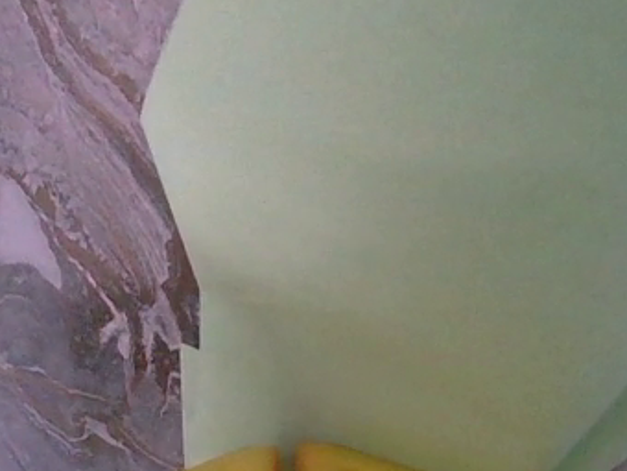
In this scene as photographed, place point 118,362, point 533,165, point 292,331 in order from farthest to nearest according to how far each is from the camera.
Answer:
point 118,362 > point 292,331 > point 533,165

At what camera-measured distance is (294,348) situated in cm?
8.9

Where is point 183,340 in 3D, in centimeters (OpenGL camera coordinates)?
(-1.9, -1.5, -10.3)

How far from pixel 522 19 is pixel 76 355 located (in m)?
0.093

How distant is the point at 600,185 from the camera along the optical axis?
0.203 feet

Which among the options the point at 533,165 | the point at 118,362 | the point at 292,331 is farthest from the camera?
the point at 118,362

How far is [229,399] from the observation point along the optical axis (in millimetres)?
100

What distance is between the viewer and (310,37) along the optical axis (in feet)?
0.244

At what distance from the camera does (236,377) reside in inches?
3.85

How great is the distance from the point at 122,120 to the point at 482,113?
0.052 metres

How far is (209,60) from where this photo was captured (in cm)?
8.4

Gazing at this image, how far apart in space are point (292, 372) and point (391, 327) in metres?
0.018

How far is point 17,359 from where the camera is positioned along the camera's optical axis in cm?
13.6

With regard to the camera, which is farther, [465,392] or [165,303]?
[165,303]

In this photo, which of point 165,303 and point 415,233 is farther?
point 165,303

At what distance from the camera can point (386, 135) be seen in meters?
0.072

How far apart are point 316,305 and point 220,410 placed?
0.090 feet

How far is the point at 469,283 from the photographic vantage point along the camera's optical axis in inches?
2.84

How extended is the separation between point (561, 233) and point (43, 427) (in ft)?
0.361

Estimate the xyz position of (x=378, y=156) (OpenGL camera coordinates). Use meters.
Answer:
(0.007, 0.008, -0.074)

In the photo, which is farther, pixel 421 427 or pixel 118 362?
pixel 118 362

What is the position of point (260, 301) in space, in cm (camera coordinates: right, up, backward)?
(-0.7, -0.8, -9.1)
